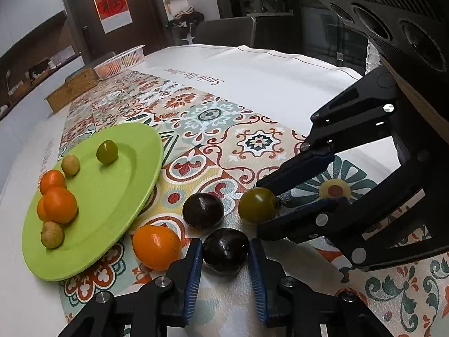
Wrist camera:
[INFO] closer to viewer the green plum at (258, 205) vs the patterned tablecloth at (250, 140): green plum
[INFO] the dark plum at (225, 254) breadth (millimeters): 27
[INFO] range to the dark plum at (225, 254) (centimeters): 11.0
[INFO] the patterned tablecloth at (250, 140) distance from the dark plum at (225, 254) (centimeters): 13.3
